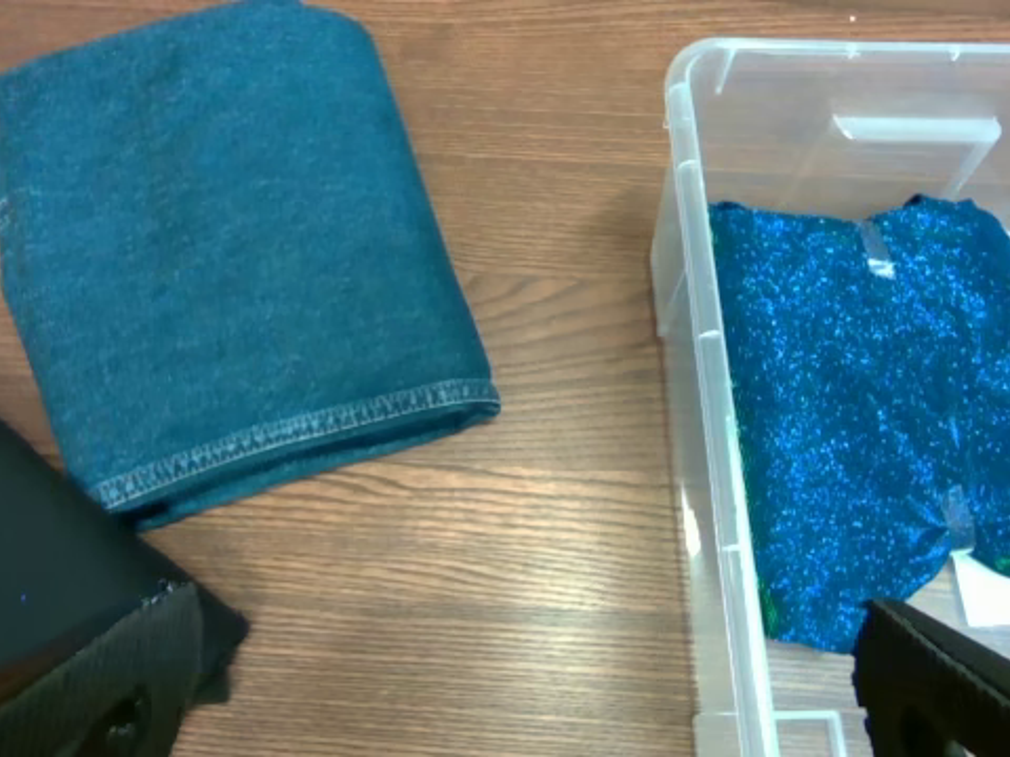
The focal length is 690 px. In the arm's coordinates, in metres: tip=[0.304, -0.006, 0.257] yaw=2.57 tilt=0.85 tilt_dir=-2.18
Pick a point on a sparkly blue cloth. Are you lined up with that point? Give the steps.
Sparkly blue cloth: at (926, 444)
Spot straight below the gripper: (496, 653)
Error right in the image ≈ 0.208 m
Error up in the image ≈ 0.096 m
Image right, in the arm's axes = (cos(yaw), sin(yaw)) = (cos(2.57), sin(2.57)) = (-0.841, 0.541)
Image up, in the arm's axes = (-sin(yaw), cos(yaw)) = (-0.541, -0.841)
Move = error right * image right + error up * image up = 0.208 * (-0.841, 0.541) + 0.096 * (-0.541, -0.841) = (-0.227, 0.032) m
New position = tip + move = (0.304, -0.006) + (-0.227, 0.032) = (0.077, 0.026) m
Distance to move = sqrt((-0.227)^2 + 0.032^2) = 0.229 m
Lined up (within 0.02 m)? 0.229 >= 0.02, so no
